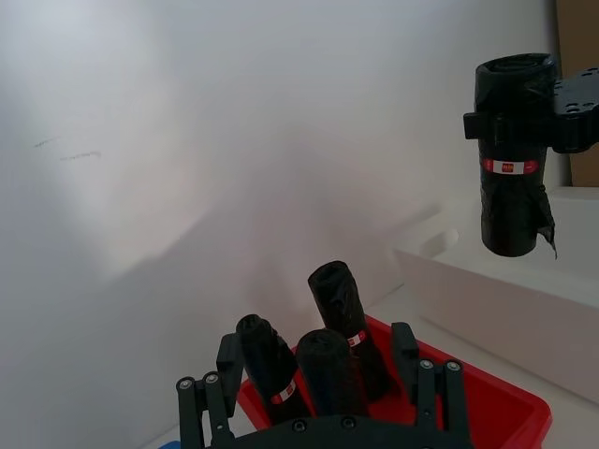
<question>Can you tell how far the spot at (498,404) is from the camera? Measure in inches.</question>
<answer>11.8 inches</answer>
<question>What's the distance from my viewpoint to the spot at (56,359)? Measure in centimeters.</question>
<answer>40.3 centimeters</answer>
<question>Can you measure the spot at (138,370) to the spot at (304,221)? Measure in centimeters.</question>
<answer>28.5 centimeters</answer>
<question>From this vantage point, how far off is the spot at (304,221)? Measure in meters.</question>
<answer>0.531 meters</answer>
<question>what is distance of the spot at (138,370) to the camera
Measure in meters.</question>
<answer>0.446 meters</answer>
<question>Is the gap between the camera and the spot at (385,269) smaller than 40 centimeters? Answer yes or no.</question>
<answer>no</answer>
